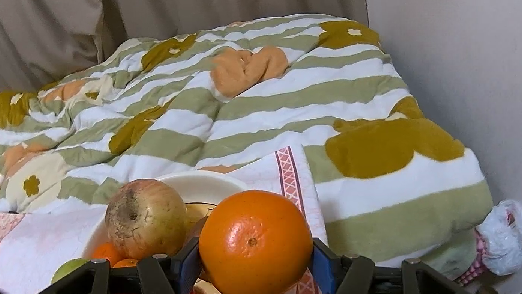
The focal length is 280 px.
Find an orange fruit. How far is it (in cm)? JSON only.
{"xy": [254, 239], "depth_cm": 11.4}
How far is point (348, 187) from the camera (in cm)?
39.2
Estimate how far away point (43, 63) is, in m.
1.035
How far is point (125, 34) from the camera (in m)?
1.126
